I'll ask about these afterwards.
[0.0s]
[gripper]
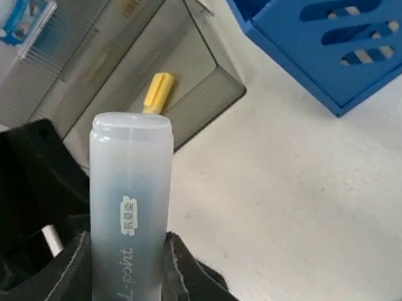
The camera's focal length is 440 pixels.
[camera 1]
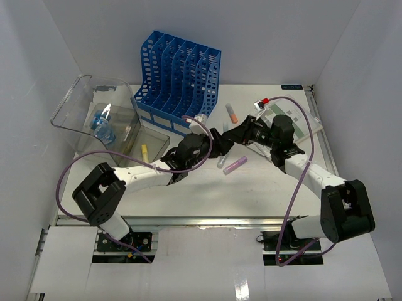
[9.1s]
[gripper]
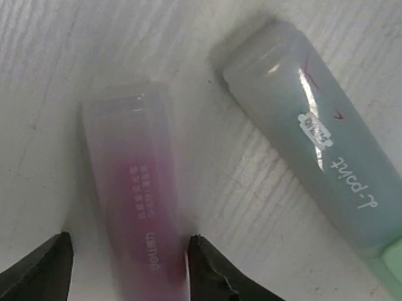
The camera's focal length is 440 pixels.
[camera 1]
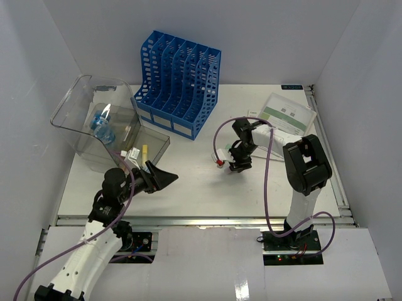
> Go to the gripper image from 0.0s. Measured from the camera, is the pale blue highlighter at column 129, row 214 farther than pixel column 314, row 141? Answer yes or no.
No.
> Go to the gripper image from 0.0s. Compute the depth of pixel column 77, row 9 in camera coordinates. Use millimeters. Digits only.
461
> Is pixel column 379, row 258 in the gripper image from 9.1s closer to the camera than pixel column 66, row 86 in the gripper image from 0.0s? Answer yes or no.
Yes.
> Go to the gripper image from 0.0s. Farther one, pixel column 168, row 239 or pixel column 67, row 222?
pixel column 67, row 222
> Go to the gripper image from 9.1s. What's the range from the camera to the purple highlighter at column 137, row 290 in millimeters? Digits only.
135
